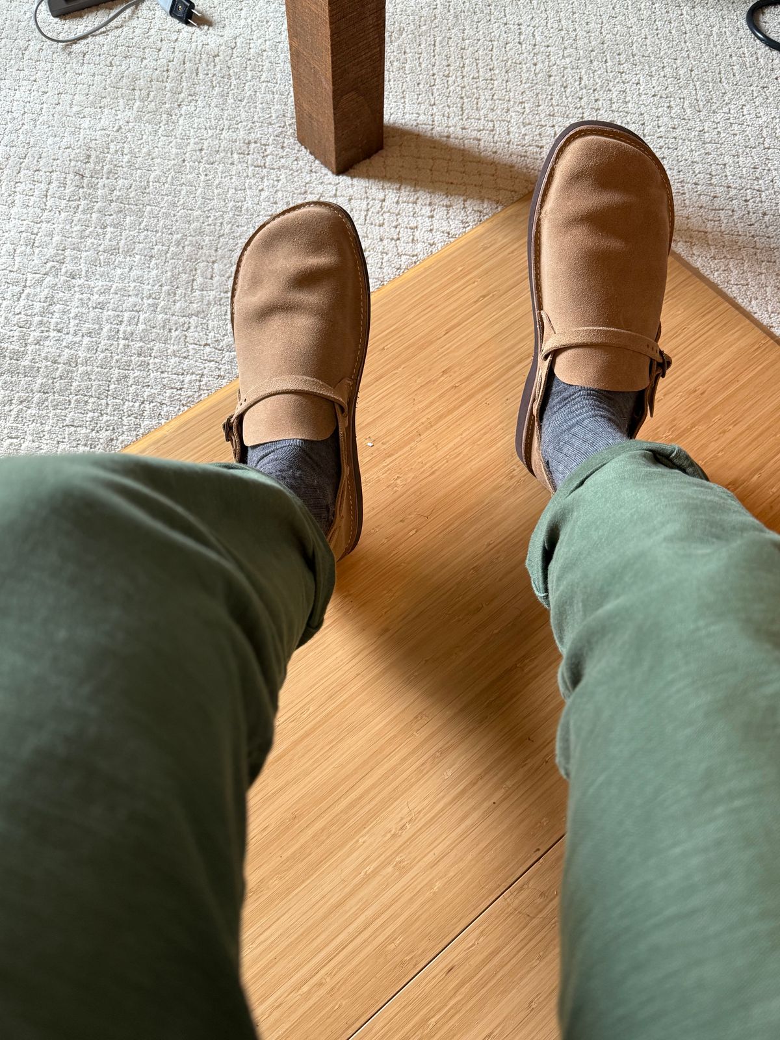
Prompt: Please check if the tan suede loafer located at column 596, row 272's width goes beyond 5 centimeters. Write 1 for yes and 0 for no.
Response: 1

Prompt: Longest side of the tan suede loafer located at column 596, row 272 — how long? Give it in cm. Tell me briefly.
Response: Roughly 27 centimeters at its longest.

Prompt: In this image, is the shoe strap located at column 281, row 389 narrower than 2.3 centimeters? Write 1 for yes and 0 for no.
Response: 1

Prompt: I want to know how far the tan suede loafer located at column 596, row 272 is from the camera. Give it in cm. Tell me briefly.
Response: Somewhere near 78 centimeters.

